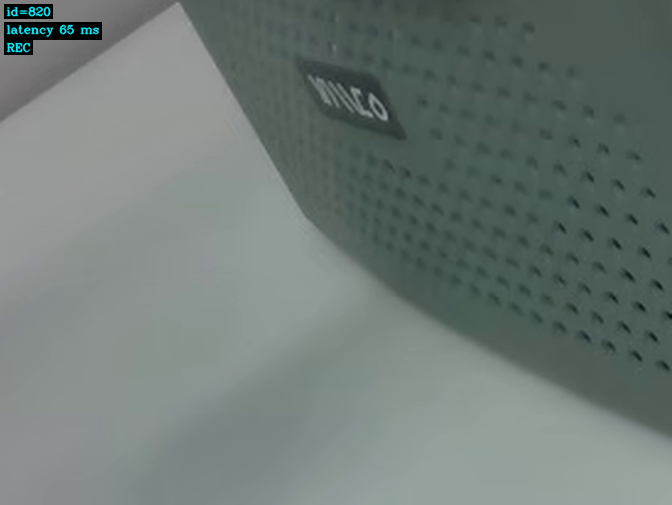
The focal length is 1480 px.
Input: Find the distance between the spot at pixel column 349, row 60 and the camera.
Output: Approx. 42.9 centimeters
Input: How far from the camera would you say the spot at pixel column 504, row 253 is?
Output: Approx. 42.5 centimeters
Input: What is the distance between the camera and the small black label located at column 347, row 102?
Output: Approx. 45.2 centimeters
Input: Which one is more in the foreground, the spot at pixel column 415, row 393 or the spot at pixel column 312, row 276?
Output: The spot at pixel column 415, row 393
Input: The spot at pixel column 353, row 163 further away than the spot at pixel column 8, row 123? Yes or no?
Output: No
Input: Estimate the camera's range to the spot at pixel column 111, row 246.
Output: Approx. 68.5 centimeters
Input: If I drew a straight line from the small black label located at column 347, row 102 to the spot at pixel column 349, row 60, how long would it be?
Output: Approx. 2.5 centimeters
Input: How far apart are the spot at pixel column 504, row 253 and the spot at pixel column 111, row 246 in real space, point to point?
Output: Approx. 30.0 centimeters
